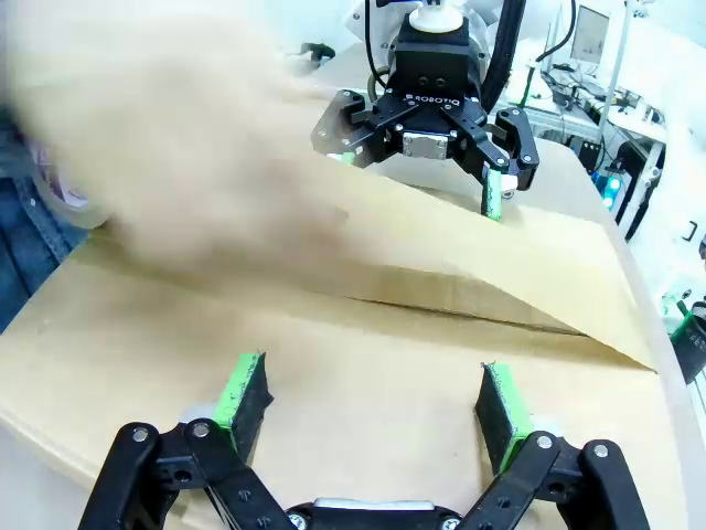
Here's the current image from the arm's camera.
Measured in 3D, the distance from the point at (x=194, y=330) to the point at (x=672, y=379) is 33.5 centimeters.
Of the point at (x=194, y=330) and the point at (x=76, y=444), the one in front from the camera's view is the point at (x=76, y=444).
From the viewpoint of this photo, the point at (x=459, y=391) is 16.8 centimeters away.
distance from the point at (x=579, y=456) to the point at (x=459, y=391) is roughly 7.6 centimeters
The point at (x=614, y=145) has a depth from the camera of 111.2 centimeters.
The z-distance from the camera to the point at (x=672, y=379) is 23.8 centimeters.
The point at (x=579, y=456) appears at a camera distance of 9.4 centimeters.
